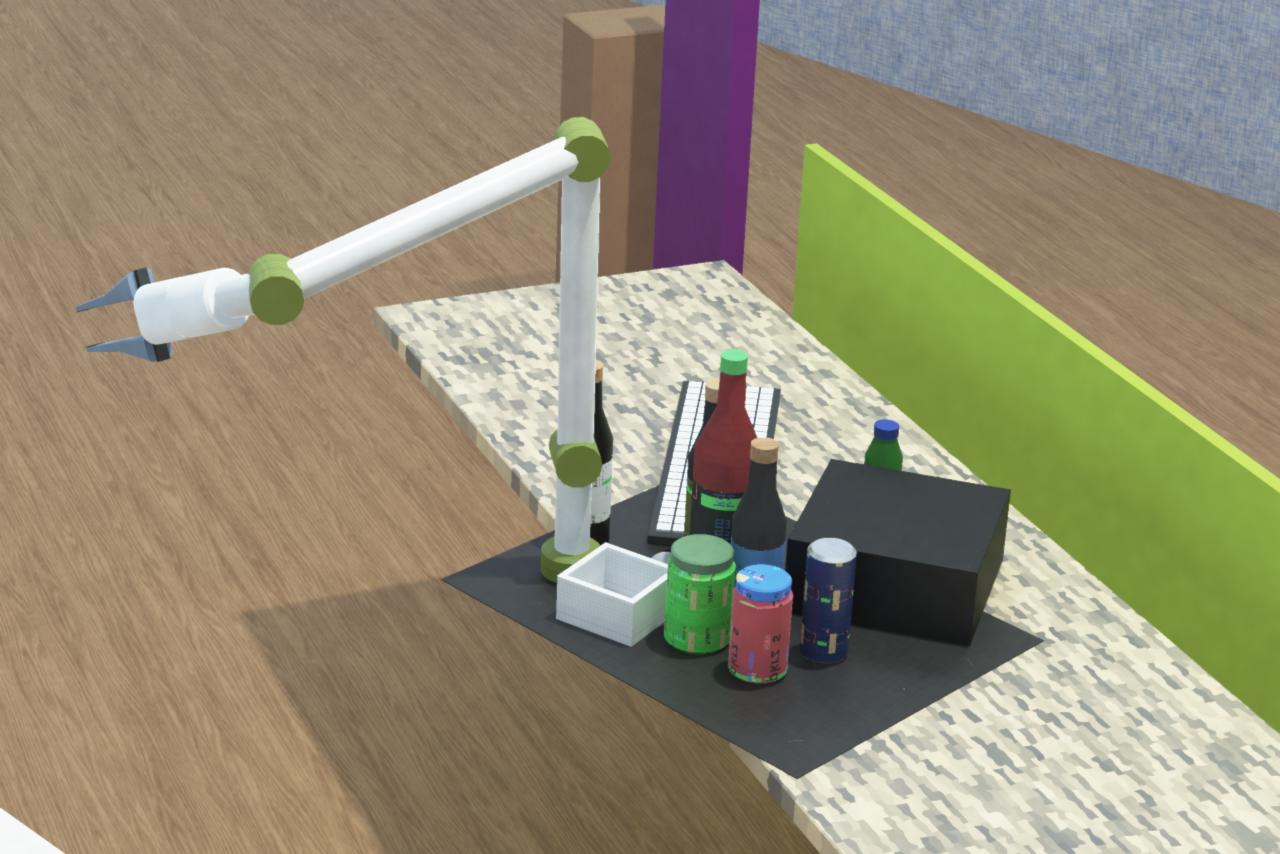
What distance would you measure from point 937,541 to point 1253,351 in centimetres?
247.9

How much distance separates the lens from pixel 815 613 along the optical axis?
294.1cm

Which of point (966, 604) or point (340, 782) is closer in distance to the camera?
point (966, 604)

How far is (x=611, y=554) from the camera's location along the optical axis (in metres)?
3.075

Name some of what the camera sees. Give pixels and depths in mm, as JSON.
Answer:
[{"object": "can", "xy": [827, 601], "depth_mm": 2929}, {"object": "box", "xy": [907, 547], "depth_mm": 3020}]

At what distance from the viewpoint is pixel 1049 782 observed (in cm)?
278.1

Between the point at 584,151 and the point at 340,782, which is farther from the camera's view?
the point at 340,782

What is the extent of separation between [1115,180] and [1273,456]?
54.63 inches

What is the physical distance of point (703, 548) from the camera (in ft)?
9.692

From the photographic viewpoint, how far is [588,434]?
119.46 inches

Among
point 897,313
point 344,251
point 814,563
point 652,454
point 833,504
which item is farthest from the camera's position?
point 897,313

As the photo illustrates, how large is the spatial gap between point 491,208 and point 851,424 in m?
0.849

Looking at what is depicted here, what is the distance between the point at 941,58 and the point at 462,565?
2.612 meters

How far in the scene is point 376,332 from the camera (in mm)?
5245

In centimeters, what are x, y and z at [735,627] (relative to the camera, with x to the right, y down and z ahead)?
(10.3, 21.5, 290.7)

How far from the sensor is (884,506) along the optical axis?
310.6cm

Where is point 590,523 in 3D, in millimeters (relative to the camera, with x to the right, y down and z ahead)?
(-58, 112, 3153)

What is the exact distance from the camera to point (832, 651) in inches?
116.45
